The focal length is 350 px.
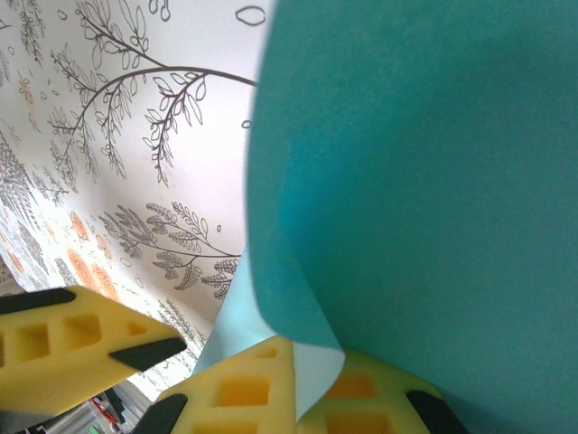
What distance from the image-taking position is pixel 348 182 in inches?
2.40

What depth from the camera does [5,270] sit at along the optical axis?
64.5cm

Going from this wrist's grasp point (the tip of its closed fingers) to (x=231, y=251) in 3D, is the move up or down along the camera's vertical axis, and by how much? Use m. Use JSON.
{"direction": "up", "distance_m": 0.026}

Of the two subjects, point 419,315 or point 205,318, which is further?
point 205,318

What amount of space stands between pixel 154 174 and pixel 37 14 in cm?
6.5

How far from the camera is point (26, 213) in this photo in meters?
0.273

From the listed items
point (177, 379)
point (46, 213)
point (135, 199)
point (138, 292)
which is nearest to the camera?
point (135, 199)

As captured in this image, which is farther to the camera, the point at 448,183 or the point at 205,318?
the point at 205,318

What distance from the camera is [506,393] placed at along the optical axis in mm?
58

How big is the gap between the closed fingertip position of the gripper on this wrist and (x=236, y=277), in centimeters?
2.5

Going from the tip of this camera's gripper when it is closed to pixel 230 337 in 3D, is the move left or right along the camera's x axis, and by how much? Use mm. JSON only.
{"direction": "left", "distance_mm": 19}

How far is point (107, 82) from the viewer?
102 mm

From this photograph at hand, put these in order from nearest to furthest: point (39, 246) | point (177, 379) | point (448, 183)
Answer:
point (448, 183), point (177, 379), point (39, 246)

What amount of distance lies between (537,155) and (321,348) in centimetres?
5.8

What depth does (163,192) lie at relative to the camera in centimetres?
10.8

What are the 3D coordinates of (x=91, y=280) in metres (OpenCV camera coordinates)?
(-0.129, 0.041, 0.226)

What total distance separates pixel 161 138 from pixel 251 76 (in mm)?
41

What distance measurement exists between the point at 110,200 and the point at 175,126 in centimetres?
7.0

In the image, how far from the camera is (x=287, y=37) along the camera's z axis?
0.187ft

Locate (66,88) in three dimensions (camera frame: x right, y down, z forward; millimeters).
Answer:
(-79, -45, 122)

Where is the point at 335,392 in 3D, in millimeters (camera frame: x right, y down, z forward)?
(9, 34, 69)

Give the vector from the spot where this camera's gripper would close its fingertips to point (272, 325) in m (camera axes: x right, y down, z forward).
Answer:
(-0.006, -0.007, 0.000)

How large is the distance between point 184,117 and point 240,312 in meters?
0.054

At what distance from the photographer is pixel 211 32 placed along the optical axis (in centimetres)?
6.7

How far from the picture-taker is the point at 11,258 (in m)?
0.496

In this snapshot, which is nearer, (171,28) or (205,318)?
(171,28)

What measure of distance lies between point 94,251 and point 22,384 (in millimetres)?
103
